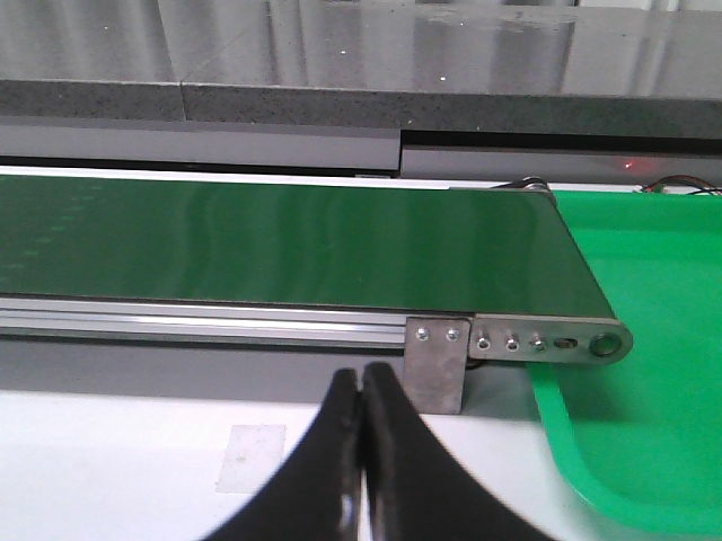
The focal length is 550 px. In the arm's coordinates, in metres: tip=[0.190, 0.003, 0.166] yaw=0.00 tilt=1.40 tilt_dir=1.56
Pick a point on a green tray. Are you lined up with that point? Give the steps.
Green tray: pixel (633, 425)
Spot straight below the gripper: below the picture
Offset right in the picture ~ 0.156 m
Offset up in the picture ~ 0.140 m
Picture right, in the arm's axes = (cos(yaw), sin(yaw)) = (cos(0.00), sin(0.00)) = (1.000, 0.000)
Picture up, in the arm's axes = (-sin(yaw), cos(yaw)) = (0.000, 1.000)
Move = offset right * picture right + offset up * picture up = 0.156 * (1.000, 0.000) + 0.140 * (0.000, 1.000) = (0.156, 0.140) m
Target = tip + move = (0.190, 0.003) + (0.156, 0.140) = (0.346, 0.143) m
Distance to move = sqrt(0.156**2 + 0.140**2) = 0.210 m
Lined up (within 0.02 m)? 0.210 >= 0.02, so no
